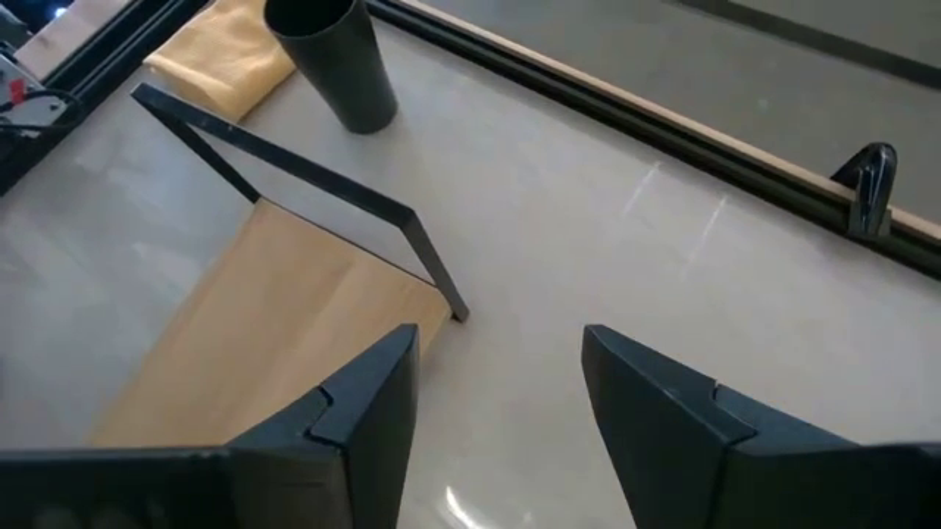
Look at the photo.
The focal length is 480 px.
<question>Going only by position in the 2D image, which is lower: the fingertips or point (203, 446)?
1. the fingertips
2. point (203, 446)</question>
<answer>2</answer>
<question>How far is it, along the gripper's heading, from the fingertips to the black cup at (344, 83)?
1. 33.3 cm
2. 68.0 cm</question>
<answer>1</answer>
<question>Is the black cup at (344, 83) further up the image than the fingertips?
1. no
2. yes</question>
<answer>2</answer>
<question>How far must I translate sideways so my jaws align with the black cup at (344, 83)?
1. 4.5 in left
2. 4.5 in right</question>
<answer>1</answer>
